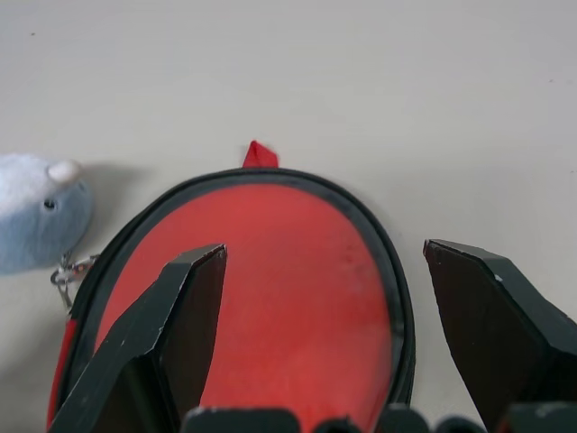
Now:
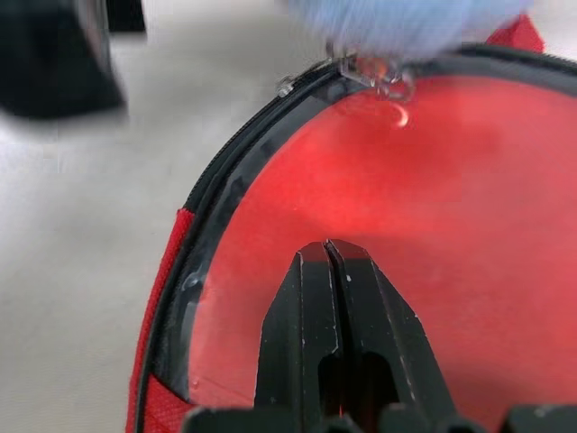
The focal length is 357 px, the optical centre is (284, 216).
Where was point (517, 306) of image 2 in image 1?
out of view
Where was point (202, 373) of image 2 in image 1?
out of view
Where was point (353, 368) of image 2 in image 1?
on the gripper
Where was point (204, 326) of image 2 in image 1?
out of view
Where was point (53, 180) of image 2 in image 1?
out of view
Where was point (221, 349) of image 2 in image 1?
out of view
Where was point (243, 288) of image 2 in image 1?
out of view
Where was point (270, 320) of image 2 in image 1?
on the gripper
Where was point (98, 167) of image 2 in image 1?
out of view
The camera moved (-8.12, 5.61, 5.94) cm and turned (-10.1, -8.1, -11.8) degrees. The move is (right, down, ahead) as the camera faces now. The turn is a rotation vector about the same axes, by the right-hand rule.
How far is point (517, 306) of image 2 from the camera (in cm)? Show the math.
Match in image 1: out of view, so can't triangulate
Depth by eye ≈ 9.6 cm
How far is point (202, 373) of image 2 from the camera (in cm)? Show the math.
Match in image 1: out of view, so can't triangulate
Depth by eye ≈ 9.6 cm
